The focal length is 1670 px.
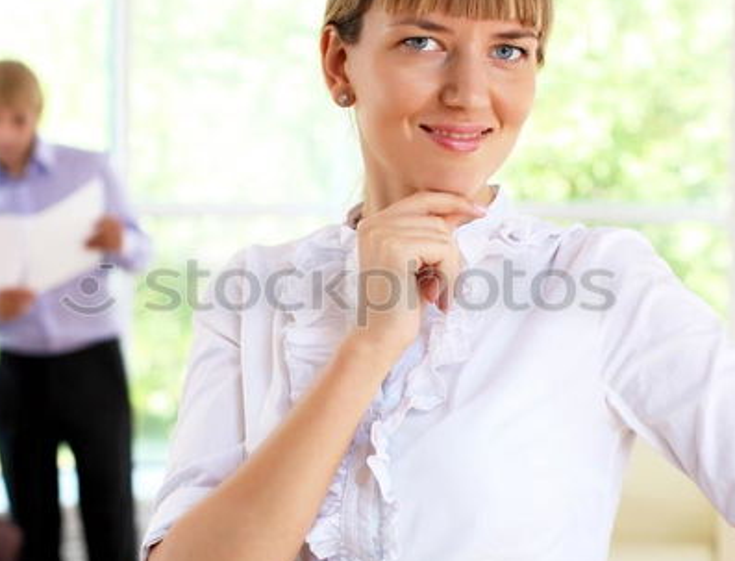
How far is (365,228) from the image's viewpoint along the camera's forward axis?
1.21 m

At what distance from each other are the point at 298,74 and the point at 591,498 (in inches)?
156

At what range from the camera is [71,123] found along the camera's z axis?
488 centimetres

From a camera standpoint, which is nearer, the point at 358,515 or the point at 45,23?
the point at 358,515

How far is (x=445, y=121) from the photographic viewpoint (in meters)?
1.28

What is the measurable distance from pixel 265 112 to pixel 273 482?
397 centimetres

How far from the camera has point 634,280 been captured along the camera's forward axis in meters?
1.24

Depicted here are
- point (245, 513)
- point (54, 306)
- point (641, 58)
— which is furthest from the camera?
point (641, 58)

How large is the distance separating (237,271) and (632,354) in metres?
0.36

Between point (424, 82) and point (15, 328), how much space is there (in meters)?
3.02

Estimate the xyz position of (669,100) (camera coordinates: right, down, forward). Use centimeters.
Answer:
(87, -52, 482)

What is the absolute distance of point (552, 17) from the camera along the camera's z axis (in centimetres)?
132

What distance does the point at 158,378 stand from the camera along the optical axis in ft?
16.4

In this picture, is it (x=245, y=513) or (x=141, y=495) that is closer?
(x=245, y=513)

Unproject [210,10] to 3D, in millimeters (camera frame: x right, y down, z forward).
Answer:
(-468, -804, 4952)

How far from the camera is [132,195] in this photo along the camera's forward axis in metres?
4.94

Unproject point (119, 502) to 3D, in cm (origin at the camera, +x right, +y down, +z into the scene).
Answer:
(-63, 56, 420)

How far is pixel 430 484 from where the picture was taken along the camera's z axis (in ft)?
3.93

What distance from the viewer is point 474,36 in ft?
4.14

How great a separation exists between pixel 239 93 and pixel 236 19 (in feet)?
0.73

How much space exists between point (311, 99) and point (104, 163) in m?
0.98

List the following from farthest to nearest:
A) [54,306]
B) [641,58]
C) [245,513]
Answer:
[641,58], [54,306], [245,513]

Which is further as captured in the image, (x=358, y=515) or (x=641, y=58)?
(x=641, y=58)
